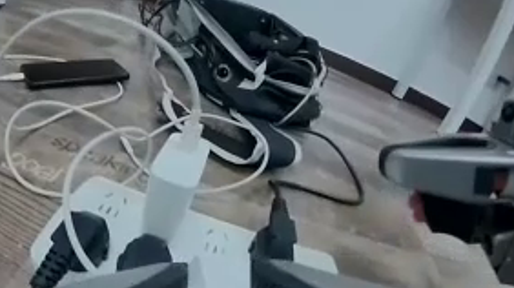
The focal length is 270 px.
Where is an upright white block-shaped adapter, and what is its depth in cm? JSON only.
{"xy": [175, 186], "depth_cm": 15.3}
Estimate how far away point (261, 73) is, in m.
0.454
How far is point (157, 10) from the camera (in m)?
0.716
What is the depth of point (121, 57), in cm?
56.8
